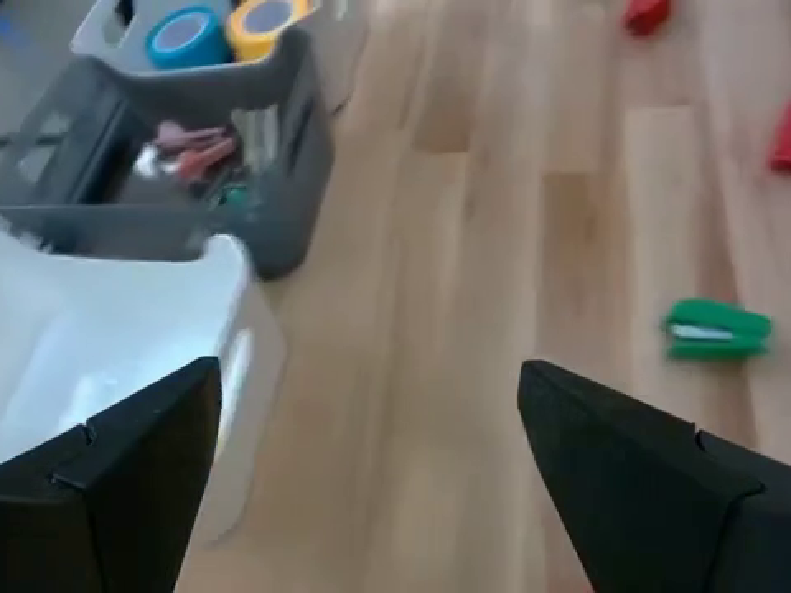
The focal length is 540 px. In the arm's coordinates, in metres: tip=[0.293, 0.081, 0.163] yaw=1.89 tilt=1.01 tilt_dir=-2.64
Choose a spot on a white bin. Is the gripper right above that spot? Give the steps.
White bin: pixel (79, 328)
Where the gripper would land: (452, 550)
Offset right in the image ≈ -0.219 m
Offset up in the image ≈ 0.142 m
Image right, in the arm's axes = (cos(yaw), sin(yaw)) = (cos(1.89), sin(1.89)) = (-0.314, 0.949)
Image up, in the arm's axes = (-sin(yaw), cos(yaw)) = (-0.949, -0.314)
Move = offset right × image right + offset up × image up = -0.219 × (-0.314, 0.949) + 0.142 × (-0.949, -0.314) = (-0.066, -0.252) m
Target = tip + move = (0.293, 0.081) + (-0.066, -0.252) = (0.227, -0.171) m
Distance to move = √((-0.066)² + (-0.252)²) = 0.260 m
Lined up (within 0.02 m)? 0.260 ≥ 0.02, so no
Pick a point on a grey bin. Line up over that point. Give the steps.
Grey bin: pixel (50, 191)
Where the gripper would land: (452, 550)
Offset right in the image ≈ -0.235 m
Offset up in the image ≈ 0.226 m
Image right, in the arm's axes = (cos(yaw), sin(yaw)) = (cos(1.89), sin(1.89)) = (-0.314, 0.949)
Image up, in the arm's axes = (-sin(yaw), cos(yaw)) = (-0.949, -0.314)
Move = offset right × image right + offset up × image up = -0.235 × (-0.314, 0.949) + 0.226 × (-0.949, -0.314) = (-0.141, -0.294) m
Target = tip + move = (0.293, 0.081) + (-0.141, -0.294) = (0.152, -0.213) m
Distance to move = √((-0.141)² + (-0.294)²) = 0.326 m
Lined up to begin with (within 0.02 m)? 0.326 ≥ 0.02, so no
